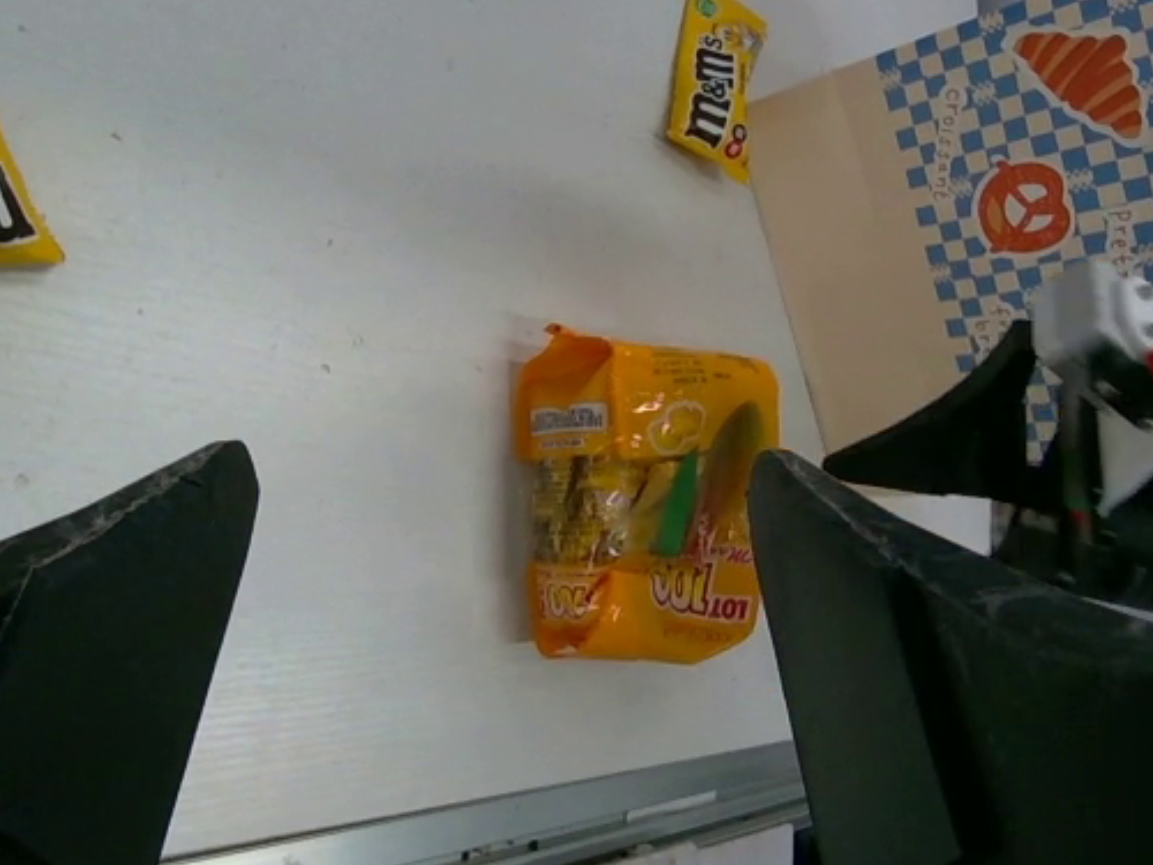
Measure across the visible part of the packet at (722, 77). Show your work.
Real size ≈ 4.6 cm
Opposite edges: (677, 72), (748, 81)
Size in pixels = √((748 - 677)² + (81 - 72)²) = 72 px
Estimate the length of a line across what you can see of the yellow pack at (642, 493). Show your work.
Real size ≈ 14.5 cm
Opposite edges: (636, 657), (648, 346)
Size in pixels = √((648 - 636)² + (657 - 346)²) = 311 px
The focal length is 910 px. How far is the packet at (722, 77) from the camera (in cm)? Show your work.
Depth = focal length · real size / size in pixels = 910 · 4.6 / 72 = 58.1 cm
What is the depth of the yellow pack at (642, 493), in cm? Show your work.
Depth = focal length · real size / size in pixels = 910 · 14.5 / 311 = 42.4 cm
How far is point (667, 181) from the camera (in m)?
0.548
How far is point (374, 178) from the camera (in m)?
0.416
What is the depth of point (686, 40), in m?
0.569
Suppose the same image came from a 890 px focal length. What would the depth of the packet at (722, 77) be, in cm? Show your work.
Depth = focal length · real size / size in pixels = 890 · 4.6 / 72 = 56.9 cm
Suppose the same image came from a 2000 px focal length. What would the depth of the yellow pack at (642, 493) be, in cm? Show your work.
Depth = focal length · real size / size in pixels = 2000 · 14.5 / 311 = 93.2 cm
